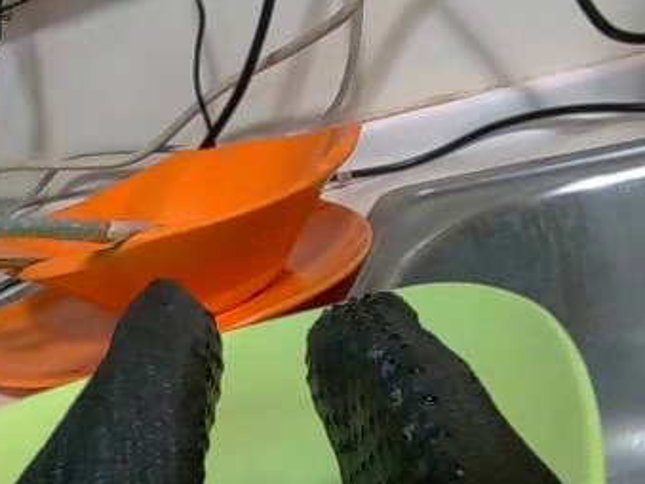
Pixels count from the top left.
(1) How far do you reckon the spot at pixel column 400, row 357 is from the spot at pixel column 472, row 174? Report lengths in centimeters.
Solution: I'd say 40.5cm.
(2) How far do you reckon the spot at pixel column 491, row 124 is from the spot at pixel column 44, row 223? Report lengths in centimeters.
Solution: I'd say 34.5cm.
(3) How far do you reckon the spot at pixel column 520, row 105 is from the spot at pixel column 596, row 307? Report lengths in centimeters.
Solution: I'd say 15.3cm.
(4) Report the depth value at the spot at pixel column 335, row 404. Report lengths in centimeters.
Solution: Roughly 9.3cm.
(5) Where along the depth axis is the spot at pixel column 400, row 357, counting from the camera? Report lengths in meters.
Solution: I'd say 0.082m.
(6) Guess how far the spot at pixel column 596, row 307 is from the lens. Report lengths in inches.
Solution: I'd say 17.3in.
